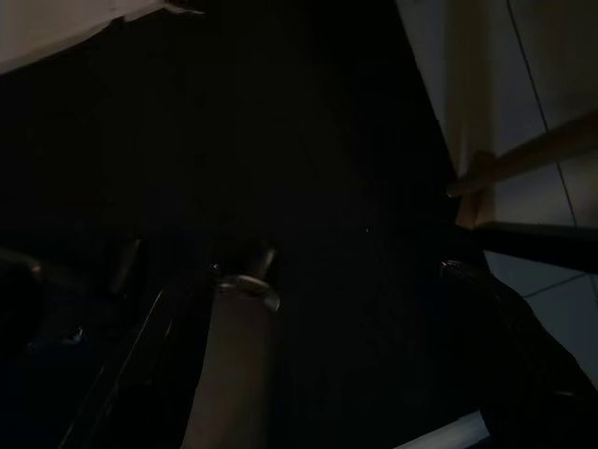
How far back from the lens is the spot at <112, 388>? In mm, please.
64 mm
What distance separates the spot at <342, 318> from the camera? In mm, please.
676 mm
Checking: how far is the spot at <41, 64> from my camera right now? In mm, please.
623 mm
